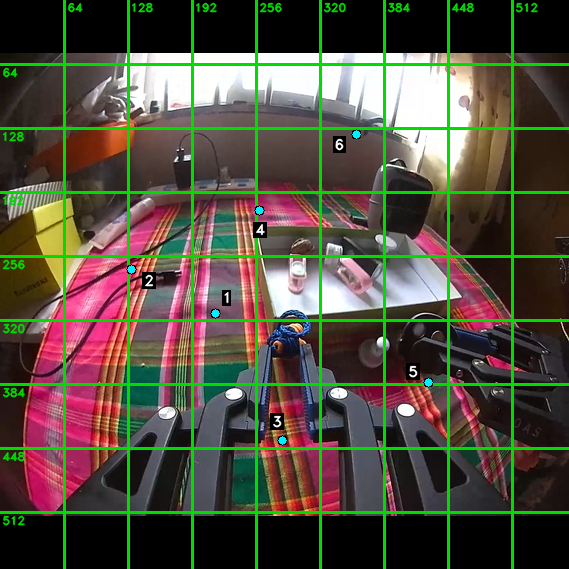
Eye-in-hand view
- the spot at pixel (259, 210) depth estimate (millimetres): 380
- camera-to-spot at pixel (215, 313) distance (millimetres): 203
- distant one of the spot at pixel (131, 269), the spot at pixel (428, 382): spot at pixel (131, 269)
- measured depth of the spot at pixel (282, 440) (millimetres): 130
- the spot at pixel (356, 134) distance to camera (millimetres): 509
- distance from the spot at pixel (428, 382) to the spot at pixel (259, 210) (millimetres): 371
